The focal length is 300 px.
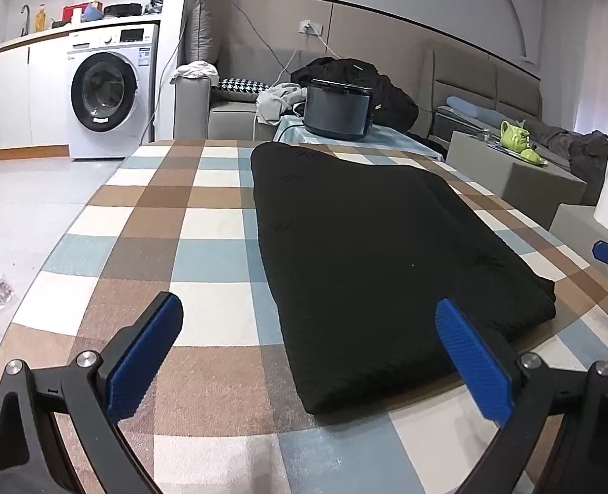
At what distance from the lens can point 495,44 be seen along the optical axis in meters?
2.433

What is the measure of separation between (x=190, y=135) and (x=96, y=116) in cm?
82.6

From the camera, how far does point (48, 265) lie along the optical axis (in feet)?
0.709

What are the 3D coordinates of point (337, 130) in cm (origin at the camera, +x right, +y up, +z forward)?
(14.8, 50.6, 125.0)

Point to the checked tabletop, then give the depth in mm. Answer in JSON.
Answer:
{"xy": [198, 232], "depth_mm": 316}

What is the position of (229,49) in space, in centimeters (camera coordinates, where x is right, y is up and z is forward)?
(-60.0, 152.9, 195.8)

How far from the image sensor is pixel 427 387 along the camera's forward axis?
19.0 cm

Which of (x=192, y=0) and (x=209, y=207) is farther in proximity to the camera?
(x=192, y=0)

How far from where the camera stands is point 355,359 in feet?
0.584

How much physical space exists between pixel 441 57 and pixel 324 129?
225.6 centimetres

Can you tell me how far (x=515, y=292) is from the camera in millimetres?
237

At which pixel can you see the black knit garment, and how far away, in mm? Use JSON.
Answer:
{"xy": [381, 262], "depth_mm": 267}

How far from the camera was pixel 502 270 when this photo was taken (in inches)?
10.37

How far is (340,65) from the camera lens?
1.921 metres

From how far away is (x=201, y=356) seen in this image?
18.7 cm

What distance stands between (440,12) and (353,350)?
11.201 feet

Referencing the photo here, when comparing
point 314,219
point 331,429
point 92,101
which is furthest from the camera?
point 92,101

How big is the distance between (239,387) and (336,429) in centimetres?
6.5

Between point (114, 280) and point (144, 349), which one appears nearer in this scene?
point (144, 349)
